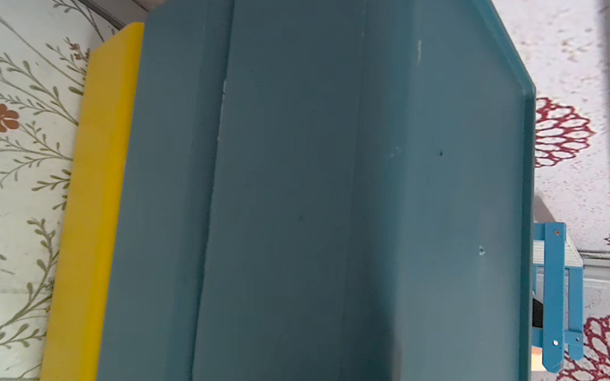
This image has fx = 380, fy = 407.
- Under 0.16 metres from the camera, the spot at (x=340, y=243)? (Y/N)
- Y.
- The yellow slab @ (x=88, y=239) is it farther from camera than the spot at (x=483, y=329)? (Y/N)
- Y.
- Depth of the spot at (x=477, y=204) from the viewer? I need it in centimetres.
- Approx. 16.1 centimetres.
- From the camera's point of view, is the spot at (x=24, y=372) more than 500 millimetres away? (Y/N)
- N.
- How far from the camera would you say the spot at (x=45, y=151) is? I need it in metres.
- Approx. 0.227 metres.
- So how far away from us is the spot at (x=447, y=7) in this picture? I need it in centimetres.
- Approx. 13.1 centimetres.
